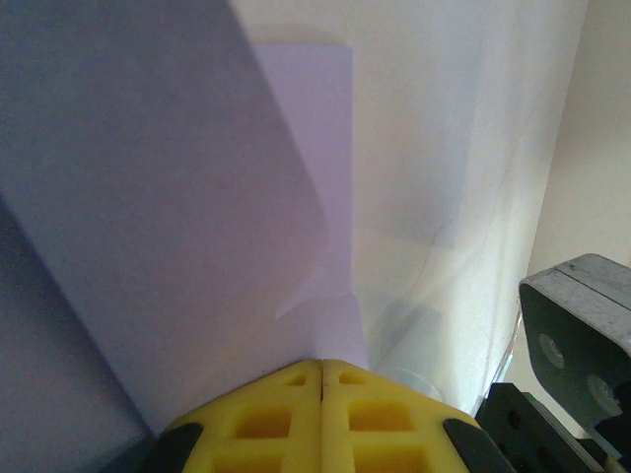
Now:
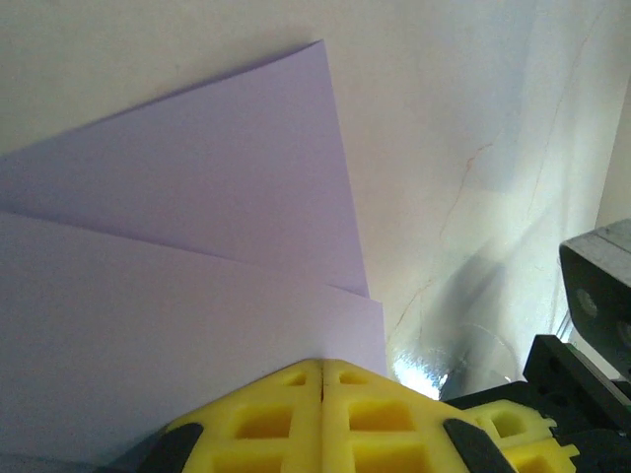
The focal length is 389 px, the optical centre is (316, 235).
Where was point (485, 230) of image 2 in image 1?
[441, 293]
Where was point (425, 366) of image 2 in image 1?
hidden
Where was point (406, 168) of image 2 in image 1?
[390, 243]
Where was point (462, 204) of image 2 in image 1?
[427, 272]
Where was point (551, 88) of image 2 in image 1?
[496, 172]
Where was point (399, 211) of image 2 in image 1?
[381, 280]
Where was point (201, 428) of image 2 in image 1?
on the gripper
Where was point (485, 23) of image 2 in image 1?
[454, 126]
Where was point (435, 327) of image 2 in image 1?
hidden
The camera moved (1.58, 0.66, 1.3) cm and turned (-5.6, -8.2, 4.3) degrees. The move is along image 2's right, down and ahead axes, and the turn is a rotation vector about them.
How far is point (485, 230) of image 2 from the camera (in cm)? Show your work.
Match in image 1: (441, 293)
Lens distortion: small
Without the rotation = (441, 293) rotated by (5.6, 8.2, -4.3) degrees = (507, 245)
Parallax in x = 507 − 485 = 22 px
Pixels from centre = 507 − 316 = 191 px
Depth = (focal length × move right − pixels from centre × move ahead) ÷ parallax = (389 × 1.58 − 191 × 1.3) ÷ 22 = (614.62 − 248.3) ÷ 22 = 366.32 ÷ 22 = 16.7 cm
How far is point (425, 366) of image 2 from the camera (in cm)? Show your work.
Match in image 1: hidden, so can't triangulate
Estimated depth ≈ 15.0 cm
